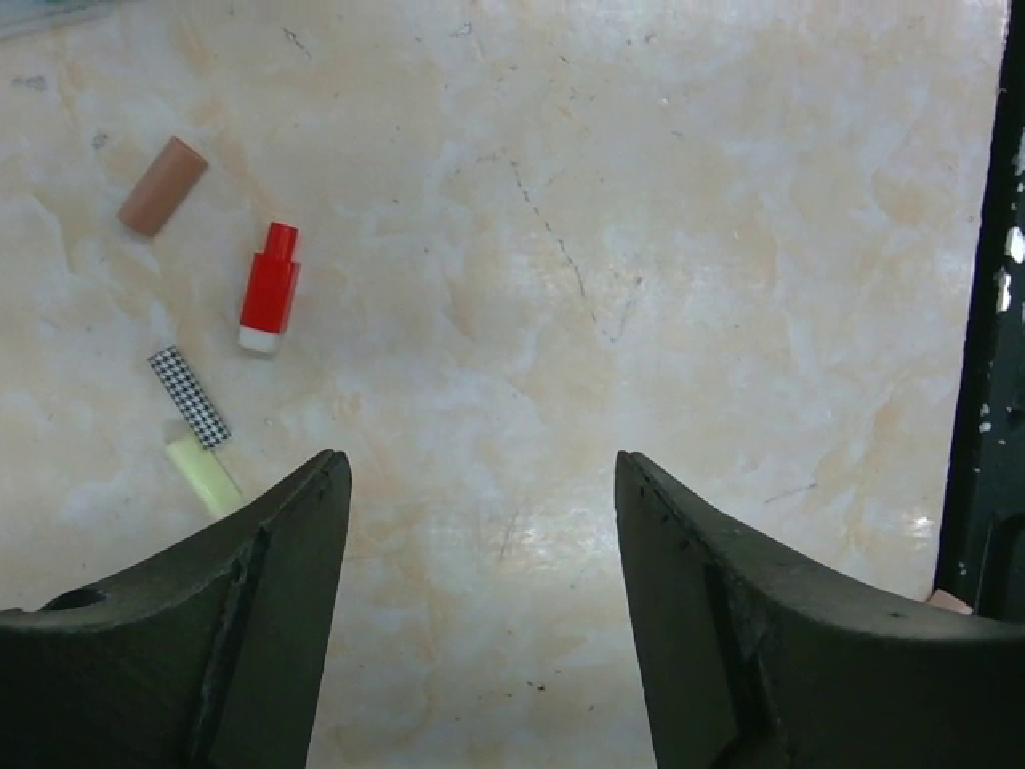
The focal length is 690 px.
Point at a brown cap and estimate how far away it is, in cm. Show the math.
Location: (178, 167)
Endpoints: (131, 230), (192, 149)
Size in pixels = sqrt((192 - 131)^2 + (230 - 149)^2) = 101 px
True size ≈ 3.1 cm
Depth = focal length * true size / size in pixels = 690 * 3.1 / 101 = 21.2 cm
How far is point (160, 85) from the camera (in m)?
0.213
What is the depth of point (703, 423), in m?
0.243
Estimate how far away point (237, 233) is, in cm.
22.2
